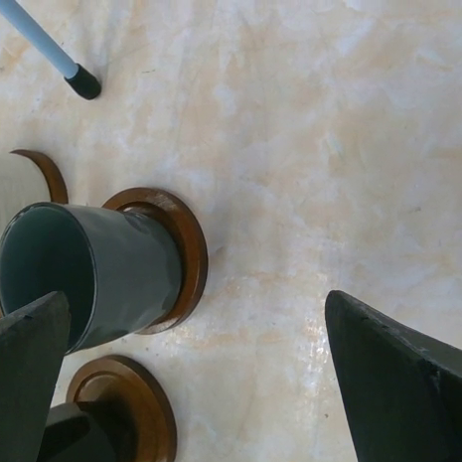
Question: How much do the fingers need to go left or right to get in line with the dark cup in cm? A rough figure will do. Reply in plain English.
Answer: Approximately 5 centimeters to the left.

Question: How much do the fingers need to go left or right to get in line with the grooved brown coaster seen at (147, 201) in cm? A rough figure will do. Reply in plain English.
Answer: Approximately 4 centimeters to the left.

Question: gripper pushed 8 centimeters where it points... still short of the grooved brown coaster seen at (147, 201)?
Answer: yes

Question: In gripper-forward terms, how far away is the dark cup from the tips in cm? A rough figure will do. Reply in plain English.
Answer: About 6 centimeters.

